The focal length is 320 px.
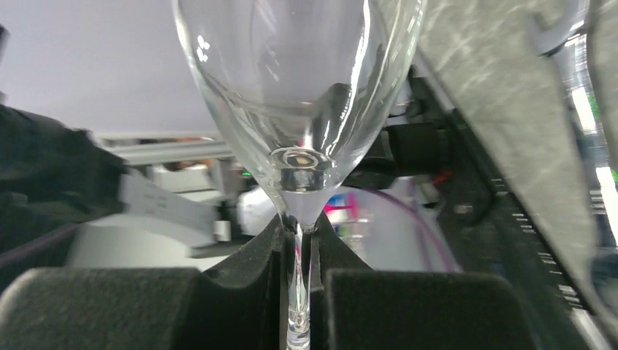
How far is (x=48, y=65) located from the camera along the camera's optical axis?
0.582 metres

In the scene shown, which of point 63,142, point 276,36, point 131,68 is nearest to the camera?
point 276,36

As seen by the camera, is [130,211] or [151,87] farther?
[151,87]

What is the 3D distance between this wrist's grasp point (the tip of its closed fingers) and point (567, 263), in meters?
0.218

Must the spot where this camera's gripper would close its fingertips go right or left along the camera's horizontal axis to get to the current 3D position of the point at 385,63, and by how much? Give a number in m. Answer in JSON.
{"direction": "right", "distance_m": 0.027}

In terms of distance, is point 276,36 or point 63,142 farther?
point 63,142

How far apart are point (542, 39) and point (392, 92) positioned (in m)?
0.211

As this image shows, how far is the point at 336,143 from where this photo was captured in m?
0.101

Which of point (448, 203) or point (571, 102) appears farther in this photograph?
point (448, 203)

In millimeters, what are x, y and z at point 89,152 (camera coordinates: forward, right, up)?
(318, -229, 22)

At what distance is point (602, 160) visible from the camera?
7.86 inches

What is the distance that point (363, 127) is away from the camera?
10.1cm

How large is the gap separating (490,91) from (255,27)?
0.289 m

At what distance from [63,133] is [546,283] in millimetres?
434

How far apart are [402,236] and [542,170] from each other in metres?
0.309

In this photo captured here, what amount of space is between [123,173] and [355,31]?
0.356 metres

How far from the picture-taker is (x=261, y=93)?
8.9 centimetres

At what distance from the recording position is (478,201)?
1.035 ft

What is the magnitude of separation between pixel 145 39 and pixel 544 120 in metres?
0.631

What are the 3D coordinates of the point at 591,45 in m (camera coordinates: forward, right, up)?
(0.203, 0.180, 0.083)

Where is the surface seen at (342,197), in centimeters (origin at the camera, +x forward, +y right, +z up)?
(94.6, 8.4, -7.3)

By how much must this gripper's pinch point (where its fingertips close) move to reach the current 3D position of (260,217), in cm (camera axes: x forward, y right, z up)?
(30.5, -7.2, -4.5)

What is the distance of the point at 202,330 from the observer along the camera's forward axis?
0.127ft

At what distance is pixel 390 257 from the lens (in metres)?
0.609

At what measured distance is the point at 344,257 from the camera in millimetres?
86

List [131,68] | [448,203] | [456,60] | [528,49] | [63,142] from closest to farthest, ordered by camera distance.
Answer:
[528,49] → [63,142] → [456,60] → [448,203] → [131,68]

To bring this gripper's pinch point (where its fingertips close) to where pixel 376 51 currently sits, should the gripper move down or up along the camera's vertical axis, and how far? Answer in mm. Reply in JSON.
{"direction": "up", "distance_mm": 53}
